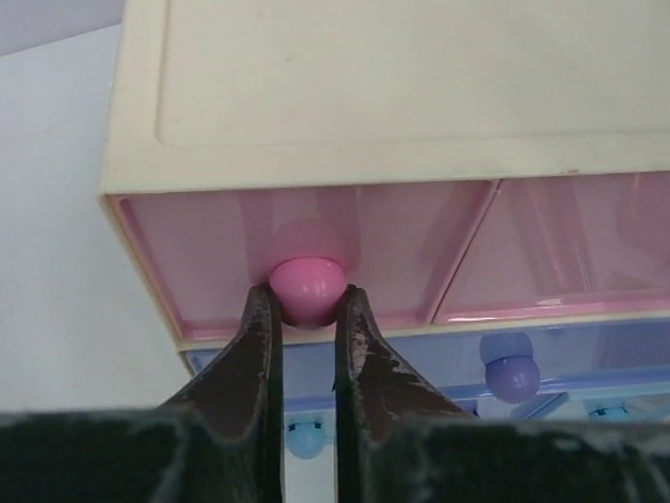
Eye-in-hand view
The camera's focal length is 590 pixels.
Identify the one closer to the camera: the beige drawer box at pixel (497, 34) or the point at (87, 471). the point at (87, 471)
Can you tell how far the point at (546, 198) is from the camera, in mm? about 119 millimeters
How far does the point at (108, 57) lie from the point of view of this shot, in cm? about 45.3 centimeters
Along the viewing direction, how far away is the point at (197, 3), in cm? about 13.3 centimeters
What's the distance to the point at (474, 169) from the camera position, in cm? about 11.1 centimeters
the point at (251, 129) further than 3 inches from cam yes
